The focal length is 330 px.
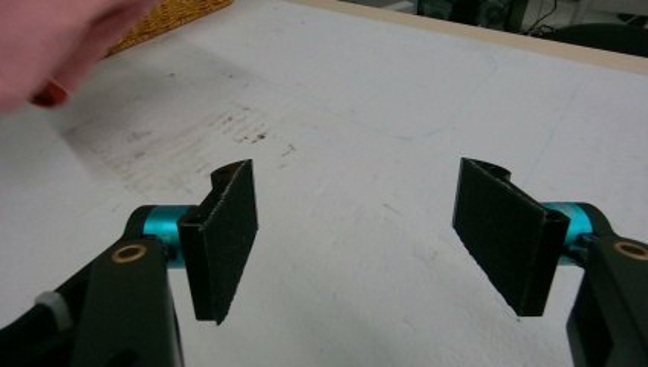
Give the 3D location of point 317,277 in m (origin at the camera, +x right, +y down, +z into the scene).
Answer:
(-0.004, 0.052, 0.184)

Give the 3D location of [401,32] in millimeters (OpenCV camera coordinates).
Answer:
(95, -184, 405)

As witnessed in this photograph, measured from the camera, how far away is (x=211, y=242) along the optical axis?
0.245ft

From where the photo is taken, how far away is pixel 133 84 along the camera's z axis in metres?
0.372

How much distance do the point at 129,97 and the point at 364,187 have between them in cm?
28.3

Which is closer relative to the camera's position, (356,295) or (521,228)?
(521,228)

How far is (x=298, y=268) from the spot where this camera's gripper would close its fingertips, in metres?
0.091

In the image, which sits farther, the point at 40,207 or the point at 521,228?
the point at 40,207

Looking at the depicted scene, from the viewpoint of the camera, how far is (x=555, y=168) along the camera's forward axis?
0.738 ft

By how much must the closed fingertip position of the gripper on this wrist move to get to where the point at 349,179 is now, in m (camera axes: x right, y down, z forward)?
(0.009, -0.009, 0.123)

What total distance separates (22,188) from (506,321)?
34.8cm

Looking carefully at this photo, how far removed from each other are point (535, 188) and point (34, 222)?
0.344 meters

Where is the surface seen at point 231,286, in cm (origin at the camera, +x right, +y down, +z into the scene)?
(-2.4, 2.7, 8.5)

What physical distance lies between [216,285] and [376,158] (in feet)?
0.619

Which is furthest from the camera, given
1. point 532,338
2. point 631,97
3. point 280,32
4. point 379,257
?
point 280,32

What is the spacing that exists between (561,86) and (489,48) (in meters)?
0.092

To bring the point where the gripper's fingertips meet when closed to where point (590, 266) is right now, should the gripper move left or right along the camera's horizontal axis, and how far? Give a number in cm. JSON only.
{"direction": "right", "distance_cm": 4.4}

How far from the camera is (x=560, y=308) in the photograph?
6.32 inches

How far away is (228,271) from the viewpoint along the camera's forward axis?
8.4 cm

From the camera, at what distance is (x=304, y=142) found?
27.0 centimetres

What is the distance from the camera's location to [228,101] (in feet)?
1.069

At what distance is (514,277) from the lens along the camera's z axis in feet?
0.260

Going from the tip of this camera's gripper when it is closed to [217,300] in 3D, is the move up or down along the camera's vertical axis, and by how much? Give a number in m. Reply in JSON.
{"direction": "down", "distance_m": 0.021}

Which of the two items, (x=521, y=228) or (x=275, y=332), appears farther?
(x=275, y=332)

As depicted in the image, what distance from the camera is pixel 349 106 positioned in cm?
30.1

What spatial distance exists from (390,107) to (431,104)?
36mm

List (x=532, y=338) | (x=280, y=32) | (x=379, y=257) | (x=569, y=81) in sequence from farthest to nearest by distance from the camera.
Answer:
1. (x=280, y=32)
2. (x=569, y=81)
3. (x=379, y=257)
4. (x=532, y=338)
